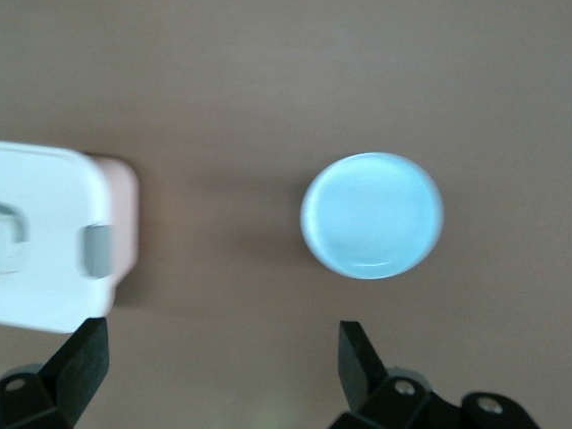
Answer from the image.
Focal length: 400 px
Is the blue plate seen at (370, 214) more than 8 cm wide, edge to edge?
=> yes
